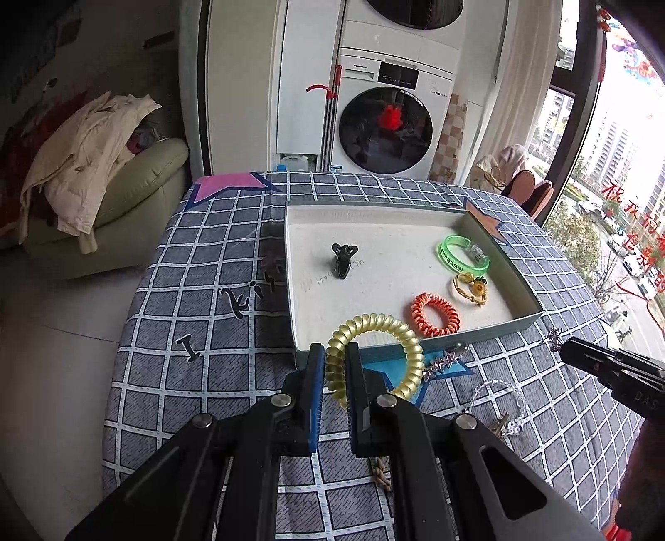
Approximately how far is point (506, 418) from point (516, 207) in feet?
1.86

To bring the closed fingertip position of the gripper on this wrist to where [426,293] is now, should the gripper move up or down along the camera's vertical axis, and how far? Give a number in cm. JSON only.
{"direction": "up", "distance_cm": 2.6}

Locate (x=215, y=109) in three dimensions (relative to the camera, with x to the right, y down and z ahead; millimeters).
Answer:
(-465, -678, 739)

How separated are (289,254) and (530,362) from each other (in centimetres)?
31.0

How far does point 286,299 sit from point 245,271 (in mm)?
61

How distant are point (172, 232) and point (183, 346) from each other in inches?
7.41

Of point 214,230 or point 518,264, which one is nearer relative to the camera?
point 214,230

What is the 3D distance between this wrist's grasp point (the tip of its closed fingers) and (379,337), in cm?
11.0

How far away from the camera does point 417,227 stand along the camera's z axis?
1.202 ft

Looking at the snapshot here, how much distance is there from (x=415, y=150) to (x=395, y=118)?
211mm

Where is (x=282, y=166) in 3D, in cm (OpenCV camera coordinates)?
(-26.4, -59.0, 116.3)

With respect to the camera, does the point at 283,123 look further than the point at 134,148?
Yes

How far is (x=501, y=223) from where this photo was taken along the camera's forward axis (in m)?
0.44

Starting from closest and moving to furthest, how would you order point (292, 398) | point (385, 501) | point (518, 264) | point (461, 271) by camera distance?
point (292, 398)
point (385, 501)
point (461, 271)
point (518, 264)

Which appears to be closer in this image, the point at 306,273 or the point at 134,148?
the point at 306,273

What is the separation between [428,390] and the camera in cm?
20.1

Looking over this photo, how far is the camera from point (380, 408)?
73 mm

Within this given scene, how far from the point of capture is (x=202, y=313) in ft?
0.76

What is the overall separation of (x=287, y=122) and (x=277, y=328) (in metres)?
1.22

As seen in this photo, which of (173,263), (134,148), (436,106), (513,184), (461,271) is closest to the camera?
(173,263)

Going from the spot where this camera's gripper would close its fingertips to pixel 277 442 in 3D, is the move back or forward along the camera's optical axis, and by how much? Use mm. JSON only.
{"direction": "back", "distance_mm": 71}

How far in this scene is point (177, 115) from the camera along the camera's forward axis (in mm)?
778

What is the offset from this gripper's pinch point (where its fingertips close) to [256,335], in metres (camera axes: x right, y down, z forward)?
(-0.070, 0.011, 0.089)

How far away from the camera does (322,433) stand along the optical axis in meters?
0.17

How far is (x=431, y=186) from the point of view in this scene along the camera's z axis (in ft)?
1.61

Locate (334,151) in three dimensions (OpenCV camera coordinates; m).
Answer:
(-0.004, -0.683, 1.189)

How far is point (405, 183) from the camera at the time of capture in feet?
1.56
